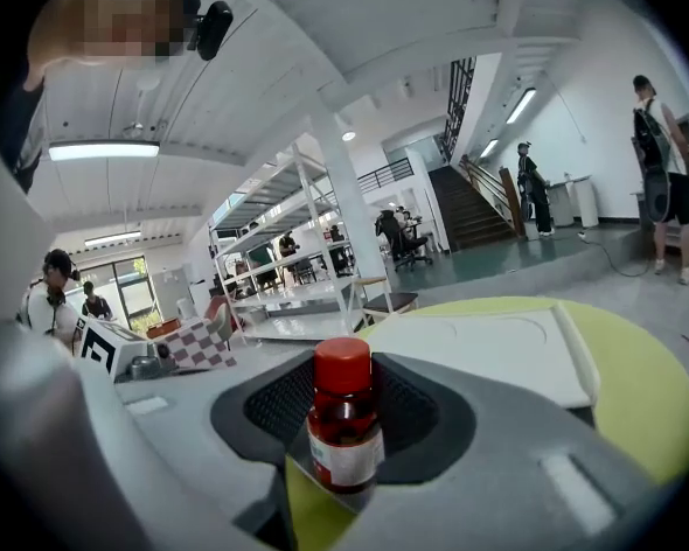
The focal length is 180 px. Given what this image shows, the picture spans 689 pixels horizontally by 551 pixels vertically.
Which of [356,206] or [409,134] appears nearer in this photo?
[356,206]

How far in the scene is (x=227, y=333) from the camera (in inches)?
51.81

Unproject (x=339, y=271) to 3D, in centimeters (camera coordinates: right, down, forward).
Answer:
(-11.9, -9.1, 395.1)

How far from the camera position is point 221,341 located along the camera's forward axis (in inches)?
41.89

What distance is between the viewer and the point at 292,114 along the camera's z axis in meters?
1.68

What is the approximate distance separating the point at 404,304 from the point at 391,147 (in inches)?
306.43

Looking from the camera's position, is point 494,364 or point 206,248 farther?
point 206,248

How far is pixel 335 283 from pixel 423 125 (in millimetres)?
7688

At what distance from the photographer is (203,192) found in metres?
2.64

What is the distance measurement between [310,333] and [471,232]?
3.51 m

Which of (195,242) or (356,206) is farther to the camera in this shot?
(195,242)

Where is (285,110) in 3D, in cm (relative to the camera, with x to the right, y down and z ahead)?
(-74.5, -204.6, 162.6)

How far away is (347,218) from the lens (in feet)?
5.77

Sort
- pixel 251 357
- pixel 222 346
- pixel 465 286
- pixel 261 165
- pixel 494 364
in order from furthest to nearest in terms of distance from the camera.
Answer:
1. pixel 261 165
2. pixel 251 357
3. pixel 465 286
4. pixel 222 346
5. pixel 494 364

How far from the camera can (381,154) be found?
6159 mm

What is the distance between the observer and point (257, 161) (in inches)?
86.38

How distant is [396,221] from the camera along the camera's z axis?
9.885 feet

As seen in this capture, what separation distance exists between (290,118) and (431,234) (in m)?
3.49

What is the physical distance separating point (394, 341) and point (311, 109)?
8.136 feet

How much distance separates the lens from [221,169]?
7.426 feet

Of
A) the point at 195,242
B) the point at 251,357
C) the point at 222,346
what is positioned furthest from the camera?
the point at 195,242

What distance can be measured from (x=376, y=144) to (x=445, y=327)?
318.69 inches

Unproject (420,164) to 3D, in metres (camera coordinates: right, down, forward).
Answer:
(1.465, -2.122, 2.852)
